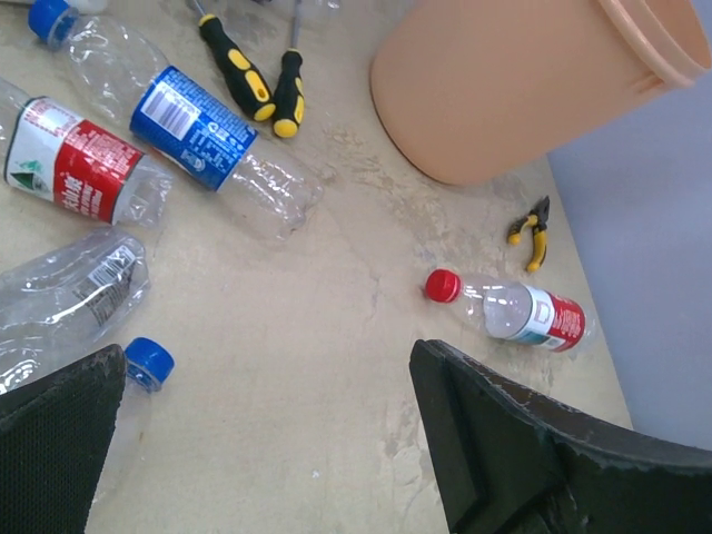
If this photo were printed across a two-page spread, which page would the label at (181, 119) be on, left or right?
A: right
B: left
B
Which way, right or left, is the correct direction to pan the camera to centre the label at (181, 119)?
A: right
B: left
B
